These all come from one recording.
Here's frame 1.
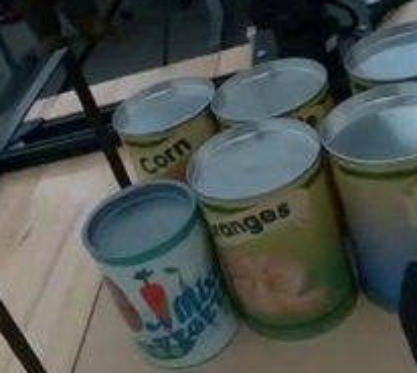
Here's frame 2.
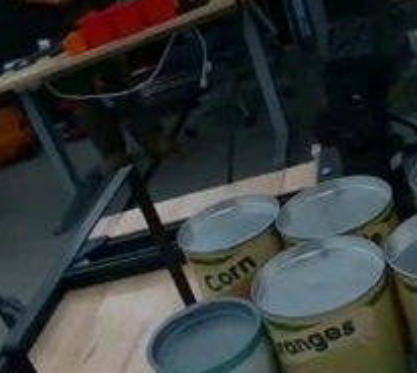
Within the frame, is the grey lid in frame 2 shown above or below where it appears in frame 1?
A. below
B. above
A
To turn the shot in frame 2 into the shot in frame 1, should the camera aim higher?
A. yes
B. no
B
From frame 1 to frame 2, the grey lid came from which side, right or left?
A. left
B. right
A
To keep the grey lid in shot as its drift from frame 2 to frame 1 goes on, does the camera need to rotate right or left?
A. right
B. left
B
